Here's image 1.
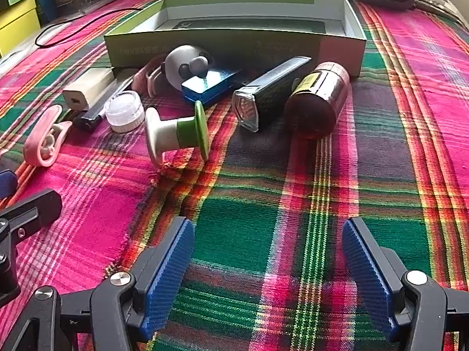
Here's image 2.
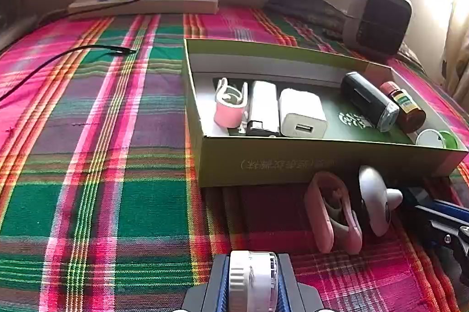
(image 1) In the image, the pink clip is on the left.
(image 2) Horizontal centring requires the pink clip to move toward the left.
